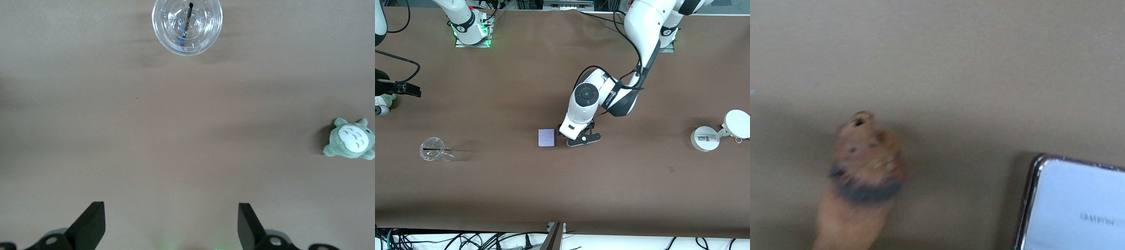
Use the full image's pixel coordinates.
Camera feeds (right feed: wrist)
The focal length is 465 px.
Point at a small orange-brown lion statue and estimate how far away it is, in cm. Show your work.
Location: (855, 212)
Edge pixels: (819, 208), (883, 226)
Size in pixels = sqrt((883 - 819)^2 + (226 - 208)^2) = 66 px
Actual size: about 3.2 cm
Distance = focal length * actual size / size in pixels = 465 * 3.2 / 66 = 22.5 cm
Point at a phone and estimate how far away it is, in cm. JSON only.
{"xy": [1095, 237], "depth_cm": 24.9}
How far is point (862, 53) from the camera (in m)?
0.251
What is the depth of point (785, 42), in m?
0.248
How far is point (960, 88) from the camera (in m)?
0.257
